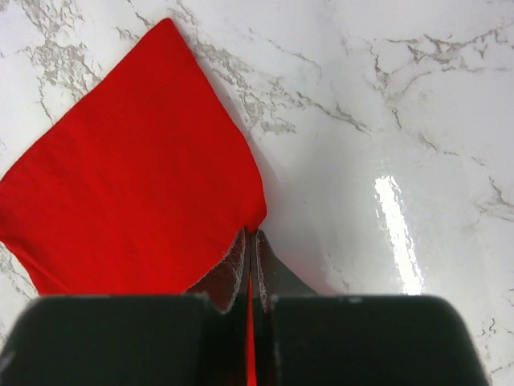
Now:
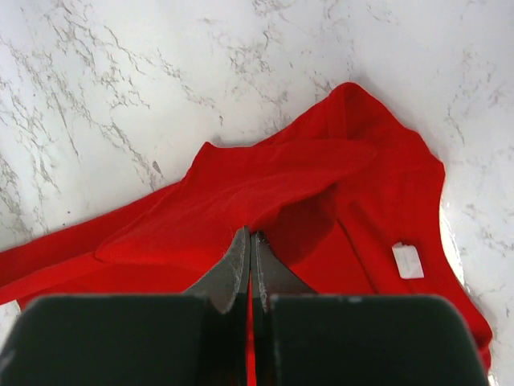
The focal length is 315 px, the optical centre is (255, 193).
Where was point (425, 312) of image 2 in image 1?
on the gripper
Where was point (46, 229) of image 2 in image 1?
out of view
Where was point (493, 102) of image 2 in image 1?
out of view
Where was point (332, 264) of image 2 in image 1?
out of view
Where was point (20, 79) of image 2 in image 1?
out of view
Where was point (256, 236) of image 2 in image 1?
on the gripper
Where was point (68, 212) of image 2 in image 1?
out of view
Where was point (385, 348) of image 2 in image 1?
on the gripper
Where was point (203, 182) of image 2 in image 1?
out of view
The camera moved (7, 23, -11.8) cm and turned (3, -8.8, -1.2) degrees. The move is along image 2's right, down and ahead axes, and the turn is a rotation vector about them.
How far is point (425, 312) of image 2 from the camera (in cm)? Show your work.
Same point in image 1: it moves with the camera, so can't triangulate
Depth: about 3.3 cm
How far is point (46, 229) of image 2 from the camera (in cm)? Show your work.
Same point in image 1: out of view, so can't triangulate
Depth: about 43.4 cm
